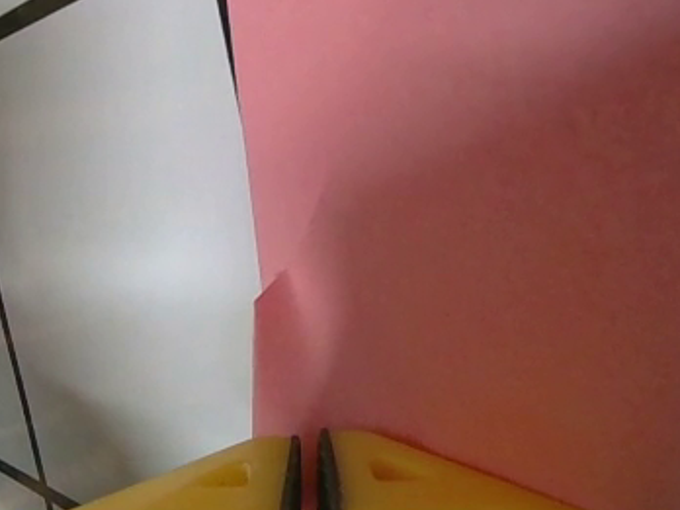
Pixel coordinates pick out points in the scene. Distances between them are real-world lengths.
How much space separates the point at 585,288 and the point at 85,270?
0.312 feet

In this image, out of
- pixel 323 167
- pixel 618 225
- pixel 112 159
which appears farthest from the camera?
pixel 112 159

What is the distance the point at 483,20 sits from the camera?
0.066 meters

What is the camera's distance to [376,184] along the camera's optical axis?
0.080 metres

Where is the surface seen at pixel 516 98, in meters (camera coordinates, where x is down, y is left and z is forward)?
(-0.014, -0.015, 0.066)

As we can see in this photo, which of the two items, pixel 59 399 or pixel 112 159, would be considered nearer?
pixel 112 159

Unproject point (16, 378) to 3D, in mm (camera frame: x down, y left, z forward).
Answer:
(28, 74, 174)

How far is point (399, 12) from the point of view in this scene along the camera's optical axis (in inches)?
2.84

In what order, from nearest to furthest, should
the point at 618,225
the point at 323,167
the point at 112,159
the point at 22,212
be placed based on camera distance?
the point at 618,225
the point at 323,167
the point at 112,159
the point at 22,212

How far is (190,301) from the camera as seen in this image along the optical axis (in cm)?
11.4

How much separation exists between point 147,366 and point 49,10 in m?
0.061

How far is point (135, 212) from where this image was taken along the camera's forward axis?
4.66 inches

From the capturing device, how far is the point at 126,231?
0.122m

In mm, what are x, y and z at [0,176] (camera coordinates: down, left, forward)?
(-16, 69, 152)

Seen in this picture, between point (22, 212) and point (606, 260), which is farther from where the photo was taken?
point (22, 212)

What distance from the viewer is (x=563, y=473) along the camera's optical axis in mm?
74

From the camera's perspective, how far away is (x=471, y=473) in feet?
0.260

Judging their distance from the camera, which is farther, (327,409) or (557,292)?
(327,409)

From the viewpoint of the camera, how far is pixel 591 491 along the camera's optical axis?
72 mm

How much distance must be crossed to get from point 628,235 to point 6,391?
159mm

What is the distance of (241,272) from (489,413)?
0.040 m

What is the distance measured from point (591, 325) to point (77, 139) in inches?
3.57

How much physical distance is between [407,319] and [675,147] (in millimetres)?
33
